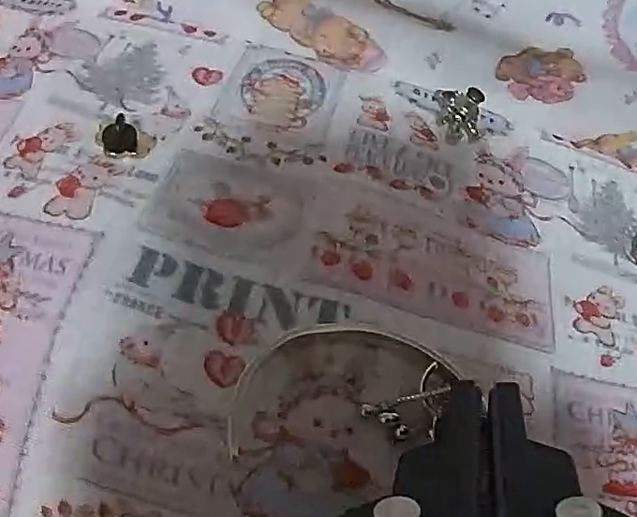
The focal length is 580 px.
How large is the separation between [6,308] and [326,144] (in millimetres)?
103

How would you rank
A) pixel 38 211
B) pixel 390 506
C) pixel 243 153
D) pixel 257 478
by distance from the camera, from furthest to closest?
1. pixel 243 153
2. pixel 38 211
3. pixel 257 478
4. pixel 390 506

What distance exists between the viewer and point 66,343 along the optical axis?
0.405 ft

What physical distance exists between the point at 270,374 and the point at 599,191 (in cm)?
13.6

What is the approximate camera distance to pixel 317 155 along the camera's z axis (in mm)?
170

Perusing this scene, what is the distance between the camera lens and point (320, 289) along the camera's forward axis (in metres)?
0.143

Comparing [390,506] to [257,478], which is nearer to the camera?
[390,506]

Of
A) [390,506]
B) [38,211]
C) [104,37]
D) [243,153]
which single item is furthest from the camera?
[104,37]

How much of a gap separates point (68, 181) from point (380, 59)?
0.371ft

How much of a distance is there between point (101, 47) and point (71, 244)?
85 millimetres

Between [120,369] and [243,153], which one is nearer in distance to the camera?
[120,369]

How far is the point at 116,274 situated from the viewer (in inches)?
5.29

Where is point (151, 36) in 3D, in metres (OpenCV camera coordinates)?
(-0.064, -0.077, 0.190)

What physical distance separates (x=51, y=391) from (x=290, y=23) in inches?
5.50

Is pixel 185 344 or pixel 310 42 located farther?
pixel 310 42

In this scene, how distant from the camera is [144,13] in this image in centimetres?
19.6

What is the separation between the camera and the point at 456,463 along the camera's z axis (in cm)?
8.9

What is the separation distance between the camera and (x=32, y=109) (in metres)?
0.164

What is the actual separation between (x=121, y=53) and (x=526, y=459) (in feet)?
0.577

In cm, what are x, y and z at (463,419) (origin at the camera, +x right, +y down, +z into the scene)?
(2.6, 3.0, 10.1)

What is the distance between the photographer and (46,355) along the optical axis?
0.397 ft

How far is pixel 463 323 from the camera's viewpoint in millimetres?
146

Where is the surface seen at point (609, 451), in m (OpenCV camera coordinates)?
(0.075, 0.053, 0.132)
